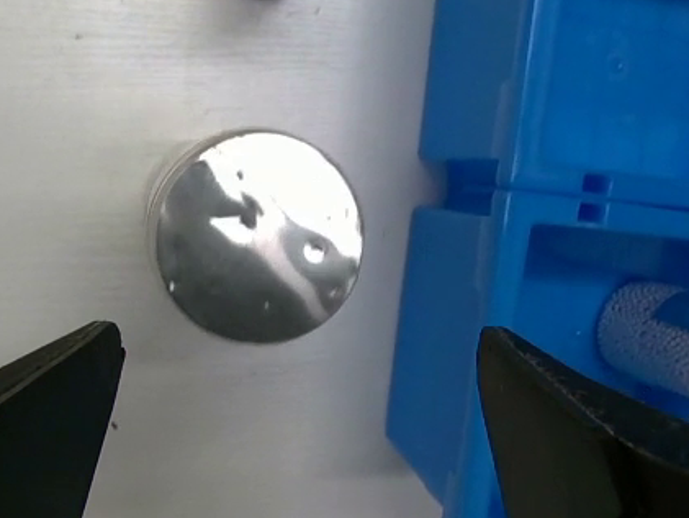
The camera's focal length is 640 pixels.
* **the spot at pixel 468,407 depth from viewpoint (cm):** 25.0
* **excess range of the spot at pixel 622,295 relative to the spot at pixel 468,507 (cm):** 12.5
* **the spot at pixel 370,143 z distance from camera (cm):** 32.7
